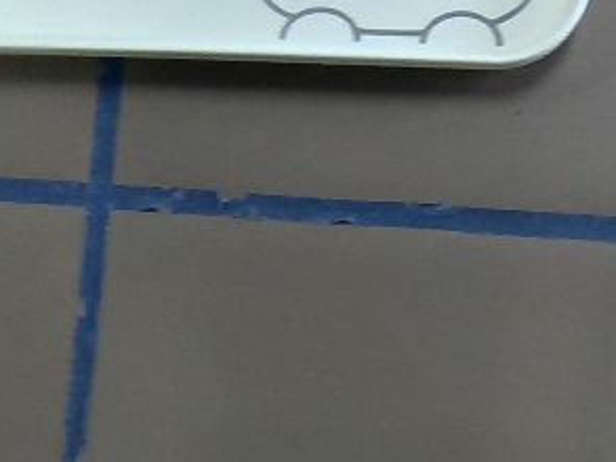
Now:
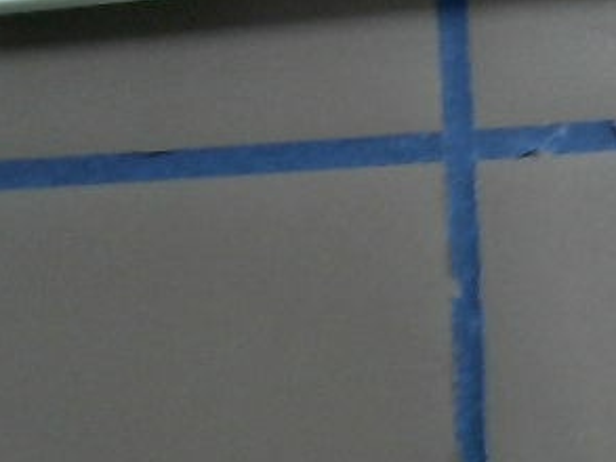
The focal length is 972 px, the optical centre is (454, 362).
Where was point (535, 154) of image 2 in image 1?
[155, 210]
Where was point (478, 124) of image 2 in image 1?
[116, 181]
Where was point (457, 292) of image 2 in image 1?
[80, 312]
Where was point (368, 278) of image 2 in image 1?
[17, 292]
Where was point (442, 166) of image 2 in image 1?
[84, 210]
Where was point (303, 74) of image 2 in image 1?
out of view
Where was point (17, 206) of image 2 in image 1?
out of view
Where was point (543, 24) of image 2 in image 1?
[178, 106]
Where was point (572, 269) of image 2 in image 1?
[170, 306]
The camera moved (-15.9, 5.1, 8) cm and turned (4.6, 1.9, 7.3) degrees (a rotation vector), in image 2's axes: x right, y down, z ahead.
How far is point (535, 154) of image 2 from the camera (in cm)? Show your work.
In image 1: (155, 210)
Lens distortion: small
Corrected for the turn = (155, 210) rotated by (-4.6, -1.9, -7.3) degrees = (110, 329)
Disparity in x = 110 - 535 = -425 px
Pixels from centre = 110 - 454 = -344 px
Depth = (focal length · move right - pixels from centre · move ahead) / disparity = (972 · (-15.9) - (-344) · 8) / (-425) = (-15454.8 - (-2752)) / (-425) = -12702.8 / (-425) = 29.9 cm
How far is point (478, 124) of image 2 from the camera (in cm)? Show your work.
In image 1: (116, 181)
Lens distortion: small
Corrected for the turn = (116, 181) rotated by (-4.6, -1.9, -7.3) degrees = (68, 305)
Disparity in x = 68 - 478 = -410 px
Pixels from centre = 68 - 454 = -386 px
Depth = (focal length · move right - pixels from centre · move ahead) / disparity = (972 · (-15.9) - (-386) · 8) / (-410) = (-15454.8 - (-3088)) / (-410) = -12366.8 / (-410) = 30.2 cm
